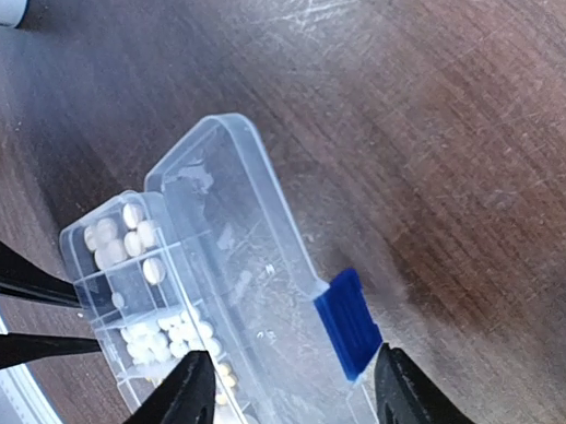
Input: Was the camera aimed too far right to have the pill box @ column 193, row 262 centred?
(a) no (b) yes
Output: b
Input: One statement says the pill box @ column 193, row 262 is right of the image centre; another says it is left. Which should be accepted, the first or the second?
(a) the first (b) the second
Output: b
